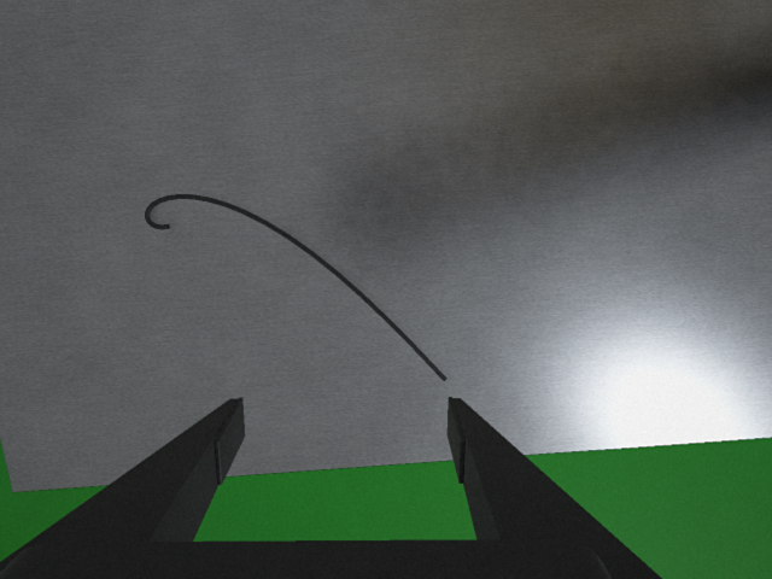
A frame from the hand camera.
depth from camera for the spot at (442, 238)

44.5 cm

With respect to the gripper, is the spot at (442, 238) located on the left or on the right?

Right

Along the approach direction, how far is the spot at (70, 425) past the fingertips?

27.7 cm

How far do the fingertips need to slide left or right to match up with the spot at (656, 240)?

Right: 23.9 cm

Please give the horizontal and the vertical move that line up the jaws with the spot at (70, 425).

Left: 25.6 cm, down: 14.6 cm

